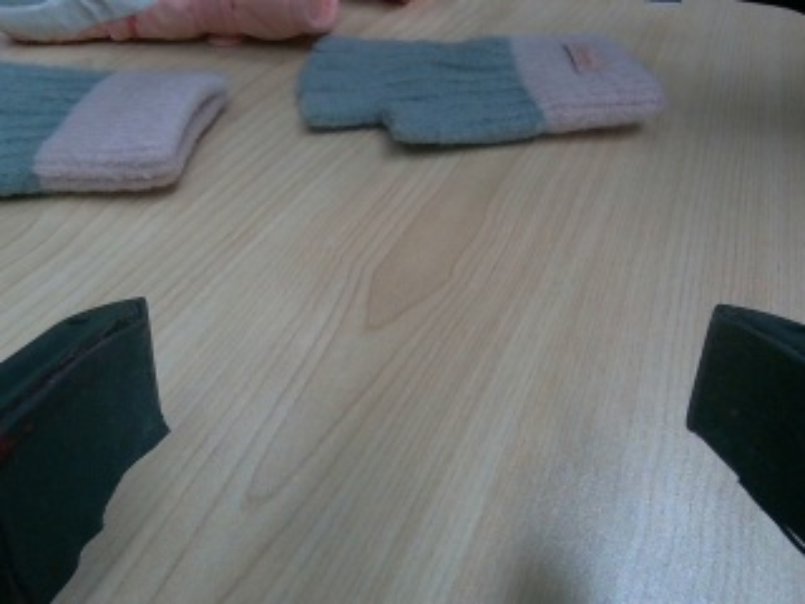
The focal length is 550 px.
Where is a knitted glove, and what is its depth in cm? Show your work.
Position in the image: (484, 91)
Edge pixels: (298, 92), (660, 87)
Span in pixels = sqrt((660 - 298)**2 + (92 - 87)**2) = 362 px
Real span ~ 16.0 cm
Distance = focal length * real span / span in pixels = 550 * 16.0 / 362 = 24.3 cm
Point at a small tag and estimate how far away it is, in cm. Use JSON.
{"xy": [589, 61], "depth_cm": 24.9}
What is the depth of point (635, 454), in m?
0.134
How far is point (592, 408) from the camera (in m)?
0.143
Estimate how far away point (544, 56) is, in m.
0.257
